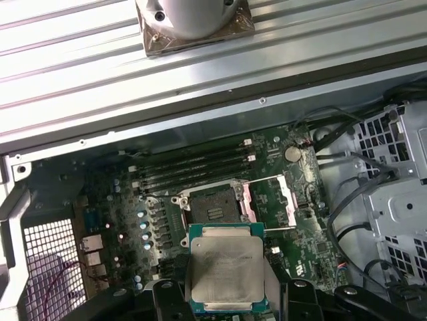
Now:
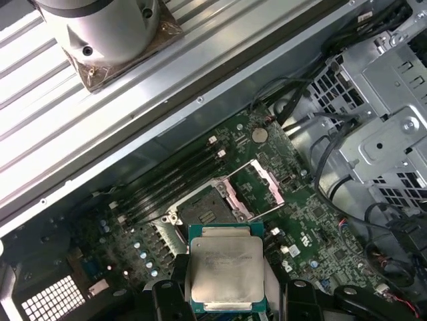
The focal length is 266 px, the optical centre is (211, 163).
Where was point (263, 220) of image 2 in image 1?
[266, 234]
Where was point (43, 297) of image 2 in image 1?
[42, 230]
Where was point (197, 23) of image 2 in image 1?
[271, 26]
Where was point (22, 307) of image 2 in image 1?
[24, 233]
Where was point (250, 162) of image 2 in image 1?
[277, 177]
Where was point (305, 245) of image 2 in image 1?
[298, 273]
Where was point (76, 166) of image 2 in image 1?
[124, 121]
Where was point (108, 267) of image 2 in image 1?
[106, 225]
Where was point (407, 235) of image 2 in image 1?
[404, 301]
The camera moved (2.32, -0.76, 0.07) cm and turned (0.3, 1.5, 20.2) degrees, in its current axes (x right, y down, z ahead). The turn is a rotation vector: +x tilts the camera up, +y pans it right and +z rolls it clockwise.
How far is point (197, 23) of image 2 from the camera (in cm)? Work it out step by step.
Match in image 1: (271, 26)
Lens distortion: small
Without the rotation = (271, 26) rotated by (-0.3, -1.5, -20.2) degrees = (213, 17)
Parallax in x = 213 - 197 = 16 px
Pixels from centre = 213 - 211 = 2 px
Depth = (focal length * move right - pixels from centre * move ahead) / parallax = (266 * 2.32 - 2 * 0.07) / 16 = (617.12 - 0.14) / 16 = 616.98 / 16 = 38.6 cm
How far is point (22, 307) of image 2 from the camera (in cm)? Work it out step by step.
Match in image 1: (24, 233)
Lens distortion: small
Without the rotation = (24, 233) rotated by (-0.3, -1.5, -20.2) degrees = (50, 298)
Parallax in x = 50 - 22 = 28 px
Pixels from centre = 50 - 211 = -161 px
Depth = (focal length * move right - pixels from centre * move ahead) / parallax = (266 * 2.32 - (-161) * 0.07) / 28 = (617.12 - (-11.27)) / 28 = 628.39 / 28 = 22.4 cm
